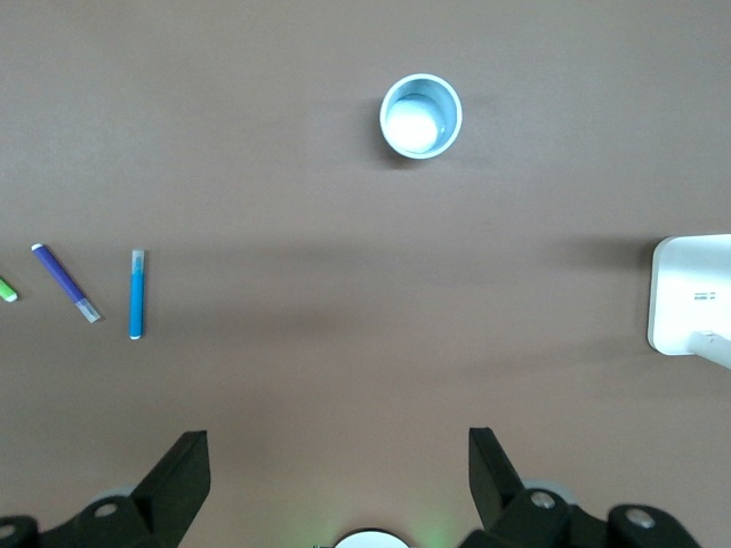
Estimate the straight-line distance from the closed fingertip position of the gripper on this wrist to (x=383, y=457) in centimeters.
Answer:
56.7

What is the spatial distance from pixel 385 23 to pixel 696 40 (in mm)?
390

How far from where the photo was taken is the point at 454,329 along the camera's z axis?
638 mm

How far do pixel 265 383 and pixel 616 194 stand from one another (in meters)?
0.563

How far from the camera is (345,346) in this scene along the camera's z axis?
64.7cm

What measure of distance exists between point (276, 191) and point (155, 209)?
0.172 metres

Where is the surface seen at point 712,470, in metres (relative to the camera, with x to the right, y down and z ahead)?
(0.530, 0.301, 0.676)

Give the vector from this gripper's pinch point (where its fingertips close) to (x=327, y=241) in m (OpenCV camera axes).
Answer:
(-0.046, -0.108, 0.452)

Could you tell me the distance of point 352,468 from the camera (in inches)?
27.14

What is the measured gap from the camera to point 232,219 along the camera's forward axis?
0.612 meters

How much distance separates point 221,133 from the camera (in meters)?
0.588

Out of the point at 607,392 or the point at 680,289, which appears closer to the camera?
the point at 680,289

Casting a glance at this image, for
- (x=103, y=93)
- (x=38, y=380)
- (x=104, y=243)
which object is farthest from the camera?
(x=38, y=380)

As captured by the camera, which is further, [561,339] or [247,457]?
[247,457]

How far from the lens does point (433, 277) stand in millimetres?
622

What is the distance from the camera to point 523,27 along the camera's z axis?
0.552m

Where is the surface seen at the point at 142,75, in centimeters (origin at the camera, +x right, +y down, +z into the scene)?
(-29.6, -26.2, 57.4)

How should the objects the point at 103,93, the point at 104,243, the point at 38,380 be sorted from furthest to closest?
the point at 38,380
the point at 104,243
the point at 103,93

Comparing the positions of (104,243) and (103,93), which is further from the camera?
(104,243)

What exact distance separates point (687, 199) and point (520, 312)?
26.7 cm

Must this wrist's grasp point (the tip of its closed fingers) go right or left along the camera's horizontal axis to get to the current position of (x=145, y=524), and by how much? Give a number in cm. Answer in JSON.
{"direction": "left", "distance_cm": 4.2}

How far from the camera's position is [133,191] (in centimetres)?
60.7

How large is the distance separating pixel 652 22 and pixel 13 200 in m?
0.881

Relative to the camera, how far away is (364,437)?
678mm

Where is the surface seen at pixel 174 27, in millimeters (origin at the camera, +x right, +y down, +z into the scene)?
(-248, -318, 561)

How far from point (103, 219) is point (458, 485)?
662 mm

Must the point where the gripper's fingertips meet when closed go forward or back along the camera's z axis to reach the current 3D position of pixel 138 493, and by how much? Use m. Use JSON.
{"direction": "back", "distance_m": 0.049}
